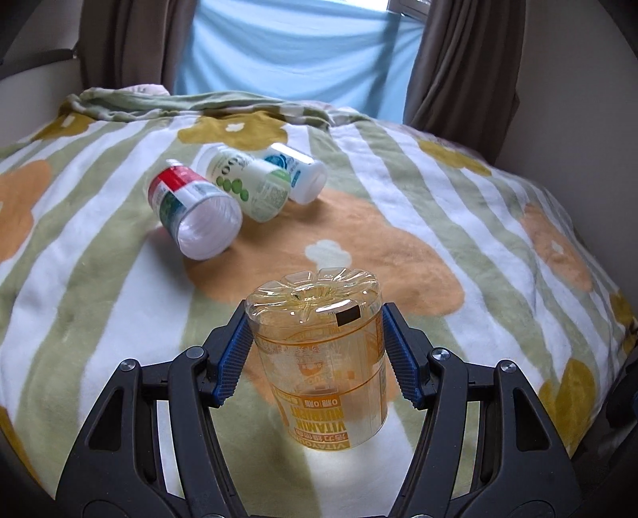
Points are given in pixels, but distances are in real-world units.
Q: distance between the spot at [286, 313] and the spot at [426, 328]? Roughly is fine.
14 cm
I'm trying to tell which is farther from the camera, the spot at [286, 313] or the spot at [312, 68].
The spot at [312, 68]
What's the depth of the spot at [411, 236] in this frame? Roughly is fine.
30 cm
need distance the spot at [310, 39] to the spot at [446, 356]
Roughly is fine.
117 cm
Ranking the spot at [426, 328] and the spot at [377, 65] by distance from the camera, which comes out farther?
The spot at [377, 65]
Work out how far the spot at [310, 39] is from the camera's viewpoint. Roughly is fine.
77 cm
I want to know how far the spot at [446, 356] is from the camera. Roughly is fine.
7 cm
